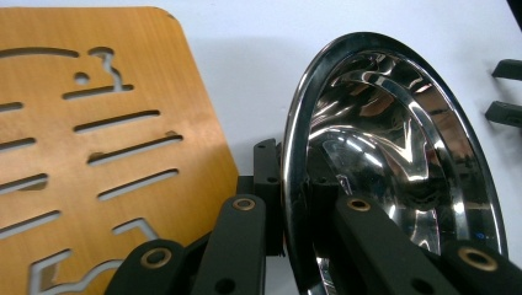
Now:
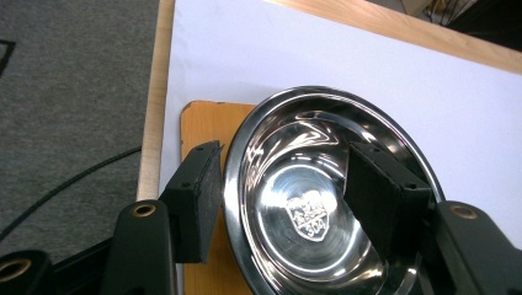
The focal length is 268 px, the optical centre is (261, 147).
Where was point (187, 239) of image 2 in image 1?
on the gripper
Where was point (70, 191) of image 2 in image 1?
out of view
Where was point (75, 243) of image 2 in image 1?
out of view
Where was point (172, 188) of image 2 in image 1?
on the gripper
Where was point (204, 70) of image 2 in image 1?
out of view
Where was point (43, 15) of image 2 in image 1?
out of view
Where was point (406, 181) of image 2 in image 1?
on the gripper
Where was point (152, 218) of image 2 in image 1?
on the gripper
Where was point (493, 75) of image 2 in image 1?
out of view
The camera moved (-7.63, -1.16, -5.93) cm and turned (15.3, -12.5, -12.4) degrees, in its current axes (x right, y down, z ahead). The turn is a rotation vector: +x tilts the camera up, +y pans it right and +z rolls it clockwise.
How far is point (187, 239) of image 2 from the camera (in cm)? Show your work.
In image 1: it moves with the camera, so can't triangulate
Depth by eye ≈ 7.5 cm
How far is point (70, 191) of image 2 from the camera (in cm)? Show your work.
In image 1: out of view, so can't triangulate
Depth by eye ≈ 72.2 cm
